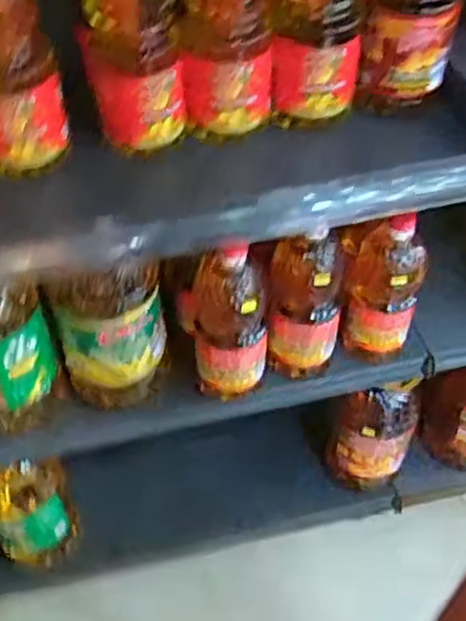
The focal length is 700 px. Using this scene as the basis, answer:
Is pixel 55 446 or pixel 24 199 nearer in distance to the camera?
pixel 24 199

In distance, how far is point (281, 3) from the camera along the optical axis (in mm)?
766

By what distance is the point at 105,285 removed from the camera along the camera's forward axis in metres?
0.883

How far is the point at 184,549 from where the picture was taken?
142.2 cm

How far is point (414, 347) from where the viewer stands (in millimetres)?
1128

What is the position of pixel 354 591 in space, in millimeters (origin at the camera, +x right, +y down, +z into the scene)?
(266, 617, 1521)

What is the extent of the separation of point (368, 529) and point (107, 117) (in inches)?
41.85

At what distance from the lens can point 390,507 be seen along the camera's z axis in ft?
4.739

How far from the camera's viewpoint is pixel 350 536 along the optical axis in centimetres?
150.7

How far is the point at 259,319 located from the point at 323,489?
53.0 centimetres

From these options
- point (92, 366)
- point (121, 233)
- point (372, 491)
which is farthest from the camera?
point (372, 491)

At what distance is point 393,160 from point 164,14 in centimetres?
36.6

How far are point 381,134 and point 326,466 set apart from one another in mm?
666

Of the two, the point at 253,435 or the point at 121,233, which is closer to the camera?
the point at 121,233

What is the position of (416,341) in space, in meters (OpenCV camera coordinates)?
(0.290, 0.050, 1.125)

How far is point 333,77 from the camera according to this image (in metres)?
0.846

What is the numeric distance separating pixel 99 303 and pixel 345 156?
1.227 ft

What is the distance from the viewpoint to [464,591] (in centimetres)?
47.4

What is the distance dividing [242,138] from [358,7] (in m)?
0.198

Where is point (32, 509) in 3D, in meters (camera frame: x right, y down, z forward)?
(-0.351, 0.348, 1.198)

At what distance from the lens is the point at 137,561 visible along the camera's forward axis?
1.428 m

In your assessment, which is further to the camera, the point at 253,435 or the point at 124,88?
the point at 253,435

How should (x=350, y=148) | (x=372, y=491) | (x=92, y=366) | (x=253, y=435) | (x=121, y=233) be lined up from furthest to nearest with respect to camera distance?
(x=372, y=491)
(x=253, y=435)
(x=92, y=366)
(x=350, y=148)
(x=121, y=233)
